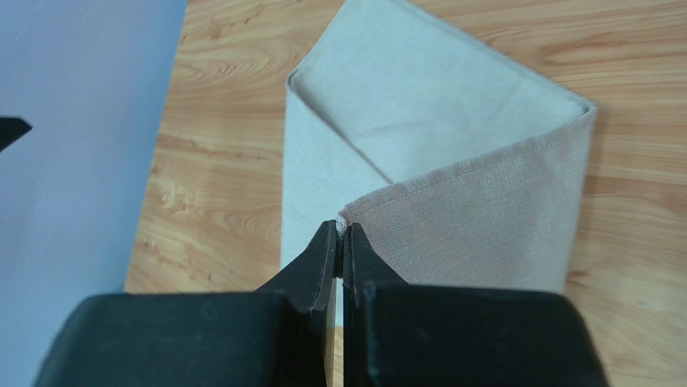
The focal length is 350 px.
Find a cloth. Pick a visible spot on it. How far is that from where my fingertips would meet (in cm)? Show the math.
Where the fingertips would meet: at (337, 232), depth ≈ 14.9 cm
Cloth: at (437, 136), depth ≈ 29.6 cm
Ahead = object depth − fingertip depth = 29.6 − 14.9 = 14.7 cm
Right of the fingertips ≈ 8.5 cm
Down from the fingertips ≈ -6.5 cm
Straight-line distance = √(ahead² + right² + down²) = √(14.7² + 8.5² + (-6.5)²) = 18.2 cm
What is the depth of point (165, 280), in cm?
50.5
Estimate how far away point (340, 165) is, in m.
0.348
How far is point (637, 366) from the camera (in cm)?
20.7
